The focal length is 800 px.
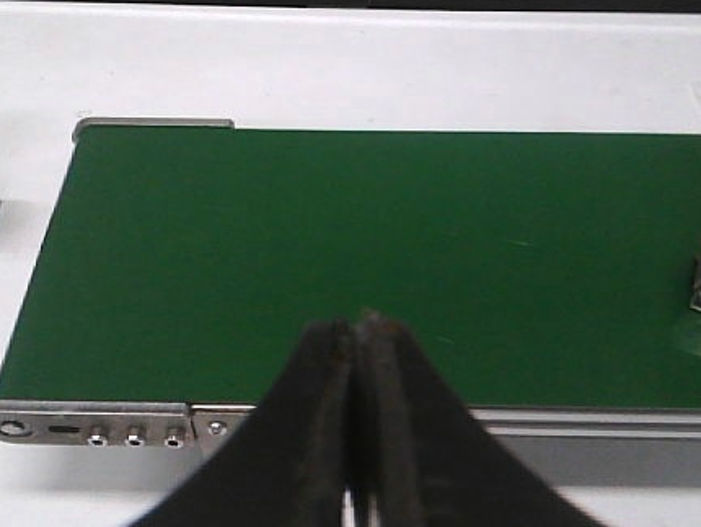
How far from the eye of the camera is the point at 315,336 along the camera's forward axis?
103 mm

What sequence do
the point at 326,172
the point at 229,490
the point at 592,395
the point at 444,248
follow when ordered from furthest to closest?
1. the point at 326,172
2. the point at 444,248
3. the point at 592,395
4. the point at 229,490

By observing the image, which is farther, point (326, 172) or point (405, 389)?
point (326, 172)

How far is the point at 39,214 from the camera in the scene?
0.45 m

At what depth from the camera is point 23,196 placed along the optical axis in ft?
1.50

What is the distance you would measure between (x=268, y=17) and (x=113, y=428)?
0.35 m

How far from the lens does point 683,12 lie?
0.57 meters

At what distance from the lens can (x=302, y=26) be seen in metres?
0.55

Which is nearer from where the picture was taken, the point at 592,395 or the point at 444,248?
the point at 592,395

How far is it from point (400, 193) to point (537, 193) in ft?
0.21

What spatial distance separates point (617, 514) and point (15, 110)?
40.8 cm

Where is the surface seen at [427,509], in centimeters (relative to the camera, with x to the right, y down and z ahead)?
(0.6, 2.0, 6.8)

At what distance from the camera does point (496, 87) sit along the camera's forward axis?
51.9 centimetres

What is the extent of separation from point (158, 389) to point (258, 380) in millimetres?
38

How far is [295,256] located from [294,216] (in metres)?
0.02

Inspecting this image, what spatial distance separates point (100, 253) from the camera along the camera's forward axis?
350mm

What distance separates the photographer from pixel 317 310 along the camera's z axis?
0.33 m

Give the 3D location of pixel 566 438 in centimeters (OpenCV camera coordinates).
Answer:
(8.4, 6.7, 32.0)

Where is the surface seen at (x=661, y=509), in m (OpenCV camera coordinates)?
(0.133, 0.105, 0.357)

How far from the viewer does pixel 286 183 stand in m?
0.38

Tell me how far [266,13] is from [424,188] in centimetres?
25.5

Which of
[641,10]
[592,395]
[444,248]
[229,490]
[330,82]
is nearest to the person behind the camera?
[229,490]

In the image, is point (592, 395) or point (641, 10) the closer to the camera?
point (592, 395)
